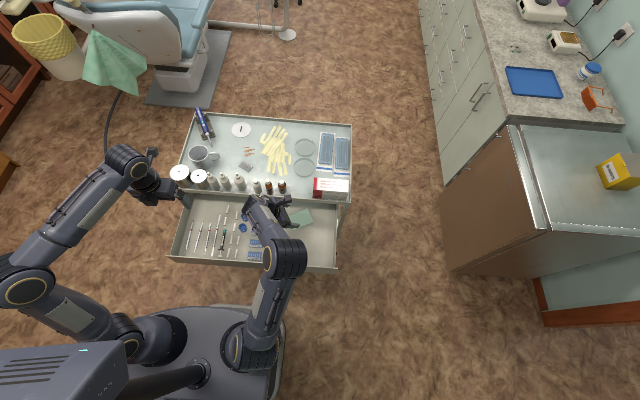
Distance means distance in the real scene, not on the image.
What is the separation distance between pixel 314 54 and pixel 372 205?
164.5 cm

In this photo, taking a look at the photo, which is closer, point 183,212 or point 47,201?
point 183,212

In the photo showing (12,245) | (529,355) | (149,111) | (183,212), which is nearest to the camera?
(183,212)

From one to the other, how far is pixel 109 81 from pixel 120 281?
1203mm

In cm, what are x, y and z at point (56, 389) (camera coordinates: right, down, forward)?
(-31.5, 22.7, 34.7)

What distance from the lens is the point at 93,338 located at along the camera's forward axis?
2.404ft

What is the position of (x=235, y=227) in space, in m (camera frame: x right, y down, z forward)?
(-0.358, 0.116, 1.227)

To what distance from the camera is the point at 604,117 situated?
4.735 feet

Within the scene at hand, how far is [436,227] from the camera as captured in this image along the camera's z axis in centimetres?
207.0

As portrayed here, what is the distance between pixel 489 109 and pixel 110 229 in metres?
2.461

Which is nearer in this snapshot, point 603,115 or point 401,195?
point 603,115

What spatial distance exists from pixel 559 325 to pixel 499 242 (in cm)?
83.4

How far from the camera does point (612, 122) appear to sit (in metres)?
1.431

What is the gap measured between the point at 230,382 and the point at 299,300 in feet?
2.871

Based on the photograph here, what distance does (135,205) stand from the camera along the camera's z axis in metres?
2.015

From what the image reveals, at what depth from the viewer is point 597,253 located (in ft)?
4.522

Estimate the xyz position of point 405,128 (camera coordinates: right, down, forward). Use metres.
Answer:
(0.723, -0.604, 2.451)

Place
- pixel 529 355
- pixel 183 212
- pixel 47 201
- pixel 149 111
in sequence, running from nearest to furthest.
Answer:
pixel 183 212 < pixel 529 355 < pixel 47 201 < pixel 149 111

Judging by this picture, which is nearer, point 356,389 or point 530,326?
point 356,389

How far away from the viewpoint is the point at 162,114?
2.372 meters

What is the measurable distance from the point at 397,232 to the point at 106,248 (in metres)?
1.934

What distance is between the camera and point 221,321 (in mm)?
1022

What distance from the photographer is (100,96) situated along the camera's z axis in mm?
2418
